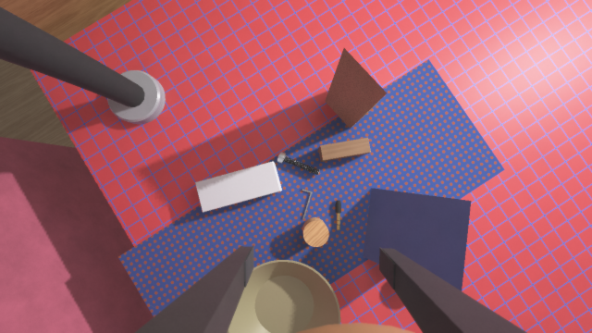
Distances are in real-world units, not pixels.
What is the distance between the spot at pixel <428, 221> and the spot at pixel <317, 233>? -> 6.2 inches
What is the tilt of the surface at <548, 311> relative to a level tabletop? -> 0°
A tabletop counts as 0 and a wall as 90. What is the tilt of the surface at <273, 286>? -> 0°
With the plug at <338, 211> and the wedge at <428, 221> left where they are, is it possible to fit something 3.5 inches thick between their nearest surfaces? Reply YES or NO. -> NO
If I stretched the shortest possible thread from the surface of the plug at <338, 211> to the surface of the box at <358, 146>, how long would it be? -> 2.7 inches
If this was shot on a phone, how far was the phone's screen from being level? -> 3°
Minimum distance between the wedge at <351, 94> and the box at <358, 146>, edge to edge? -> 1.0 inches
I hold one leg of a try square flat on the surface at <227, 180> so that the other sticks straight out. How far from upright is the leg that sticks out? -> 0°
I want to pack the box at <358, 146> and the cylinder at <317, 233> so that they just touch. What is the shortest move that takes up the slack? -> 3.8 inches
